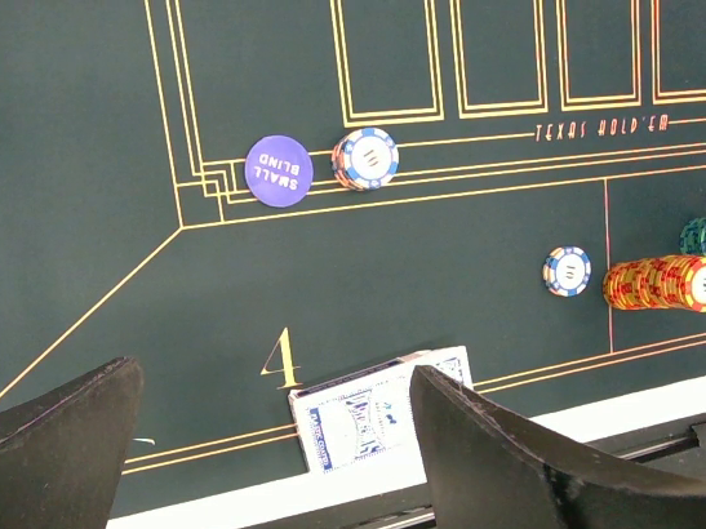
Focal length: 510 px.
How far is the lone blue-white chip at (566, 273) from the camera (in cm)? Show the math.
Physical size ≈ 4.1 cm
Edges: (566, 247), (566, 297)
Size in pixels = 297 − 247 = 50 px
Distance = focal length × physical size / size in pixels = 510 × 4.1 / 50 = 41.8 cm
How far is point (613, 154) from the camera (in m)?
0.414
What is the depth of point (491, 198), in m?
0.391
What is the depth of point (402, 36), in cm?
35.8
